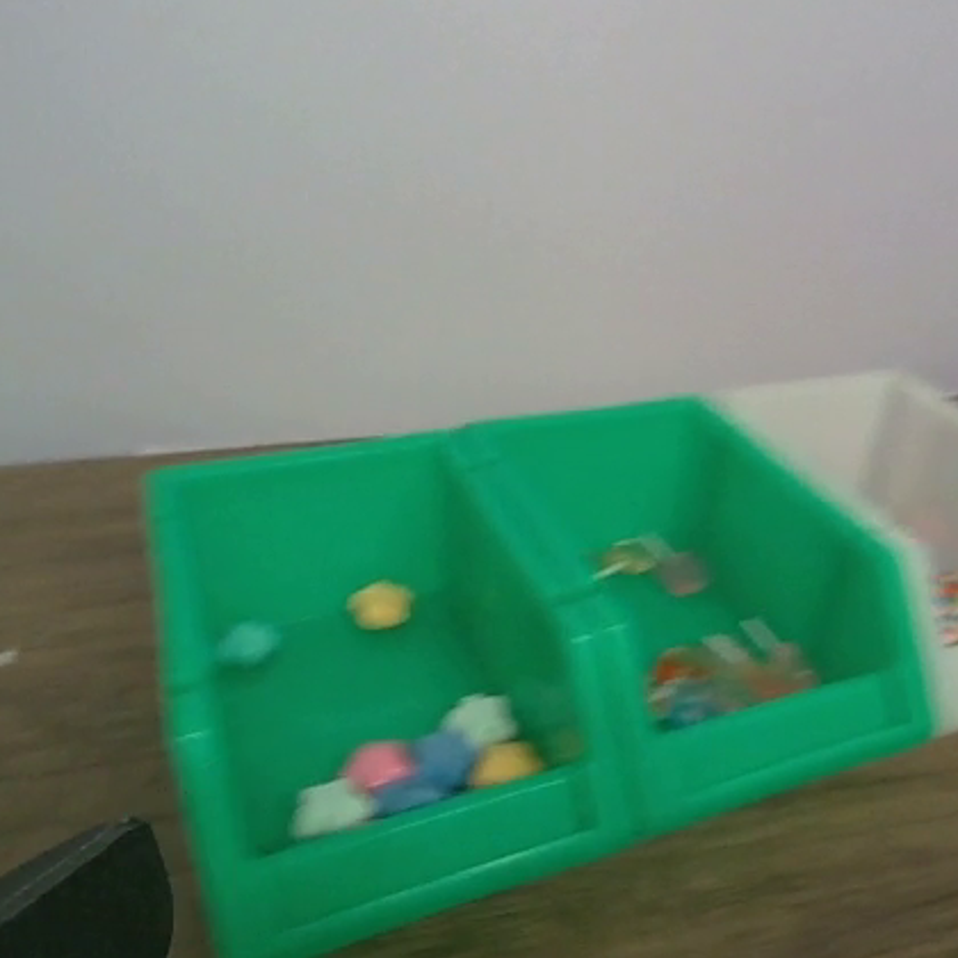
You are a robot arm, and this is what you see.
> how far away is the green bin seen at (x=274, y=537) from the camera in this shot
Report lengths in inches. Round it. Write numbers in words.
Fourteen inches.
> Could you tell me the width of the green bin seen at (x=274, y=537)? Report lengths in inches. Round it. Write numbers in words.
Five inches.
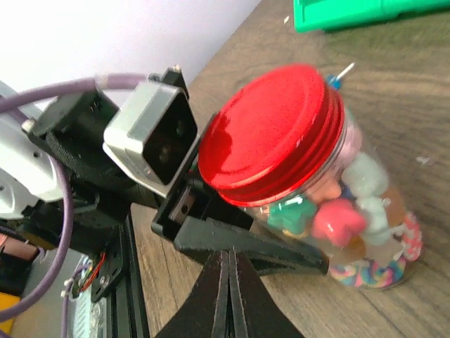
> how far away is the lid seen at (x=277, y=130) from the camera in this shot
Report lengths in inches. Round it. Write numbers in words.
Four inches.
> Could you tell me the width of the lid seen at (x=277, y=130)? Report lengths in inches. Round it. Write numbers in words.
Two inches.
